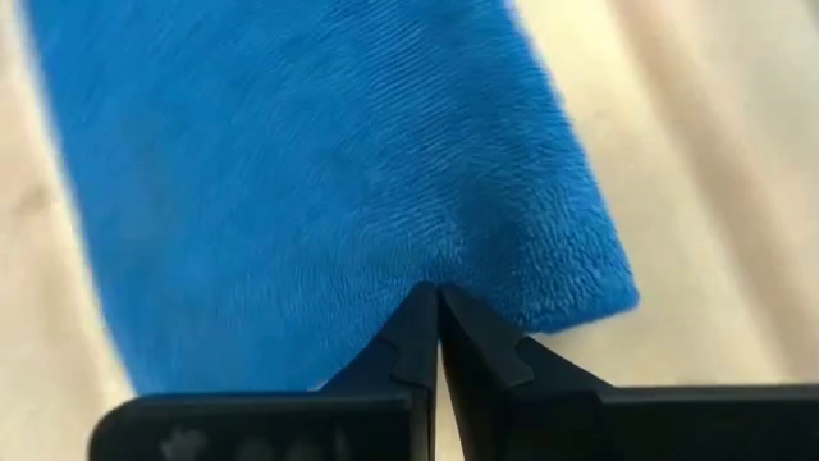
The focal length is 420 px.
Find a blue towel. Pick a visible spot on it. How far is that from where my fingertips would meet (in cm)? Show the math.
Where the fingertips would meet: pixel (447, 302), depth ~ 10.9 cm
Blue towel: pixel (323, 153), depth ~ 11.5 cm
Ahead = object depth - fingertip depth = 11.5 - 10.9 = 0.6 cm
Right of the fingertips ~ -3.4 cm
Down from the fingertips ~ -4.0 cm
Total distance = sqrt(ahead**2 + right**2 + down**2) = sqrt(0.6**2 + (-3.4)**2 + (-4.0)**2) = 5.3 cm
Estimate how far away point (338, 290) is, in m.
0.11
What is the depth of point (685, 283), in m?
0.10
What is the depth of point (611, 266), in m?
0.10
